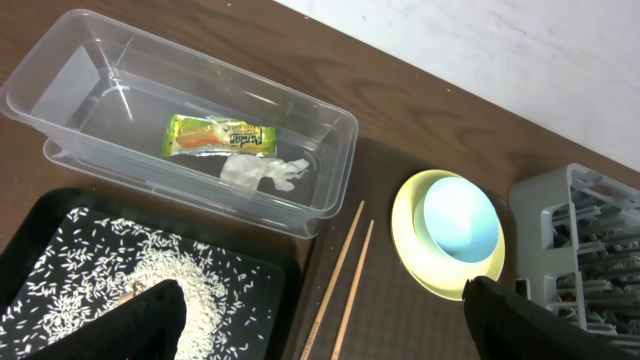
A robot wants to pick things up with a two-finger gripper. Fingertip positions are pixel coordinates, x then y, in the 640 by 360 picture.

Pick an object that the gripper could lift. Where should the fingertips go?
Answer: [[404, 239], [431, 229]]

